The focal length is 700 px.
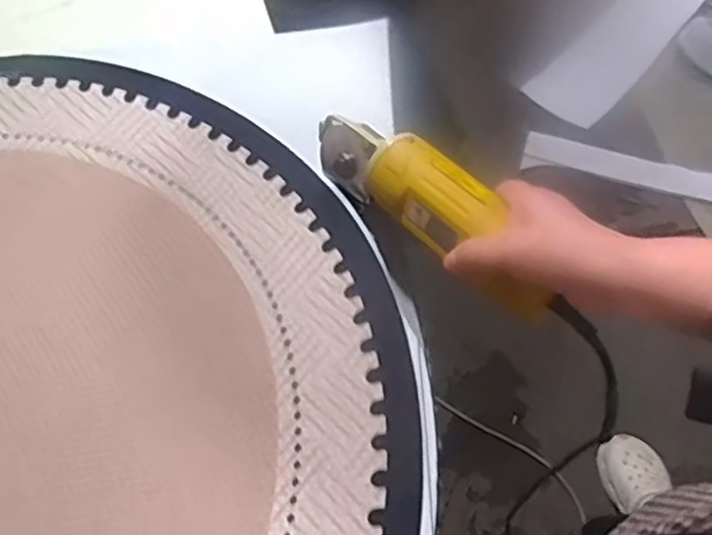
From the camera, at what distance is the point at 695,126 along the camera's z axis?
1.47 meters

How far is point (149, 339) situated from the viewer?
562 mm

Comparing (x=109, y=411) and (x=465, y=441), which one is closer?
(x=109, y=411)

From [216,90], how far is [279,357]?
0.927 ft

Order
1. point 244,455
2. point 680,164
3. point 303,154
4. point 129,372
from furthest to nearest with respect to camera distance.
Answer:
point 680,164, point 303,154, point 129,372, point 244,455

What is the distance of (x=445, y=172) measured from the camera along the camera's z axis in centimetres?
50.8

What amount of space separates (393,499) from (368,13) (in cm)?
156.7

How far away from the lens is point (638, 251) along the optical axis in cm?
40.0

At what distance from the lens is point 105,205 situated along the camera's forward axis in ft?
2.02

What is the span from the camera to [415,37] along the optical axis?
1.80 meters

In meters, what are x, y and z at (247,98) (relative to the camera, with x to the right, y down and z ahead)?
(-0.101, -0.158, 0.654)

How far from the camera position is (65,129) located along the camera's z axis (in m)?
0.65

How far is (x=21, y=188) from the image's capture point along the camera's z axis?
62.7cm

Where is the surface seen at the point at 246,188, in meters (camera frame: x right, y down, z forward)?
(-0.095, -0.068, 0.608)

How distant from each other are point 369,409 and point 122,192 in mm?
304

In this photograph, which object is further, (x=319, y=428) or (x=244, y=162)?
(x=244, y=162)

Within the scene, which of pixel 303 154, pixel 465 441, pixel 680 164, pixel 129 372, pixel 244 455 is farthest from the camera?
pixel 680 164

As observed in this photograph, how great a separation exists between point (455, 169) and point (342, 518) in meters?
0.25

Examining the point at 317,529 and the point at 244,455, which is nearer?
the point at 317,529

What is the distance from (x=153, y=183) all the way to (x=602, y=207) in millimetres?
1099

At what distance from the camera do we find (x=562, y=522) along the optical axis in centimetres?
119.3

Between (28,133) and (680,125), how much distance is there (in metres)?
1.30

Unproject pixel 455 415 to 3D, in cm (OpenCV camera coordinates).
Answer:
(18.0, 26.7, 125.9)
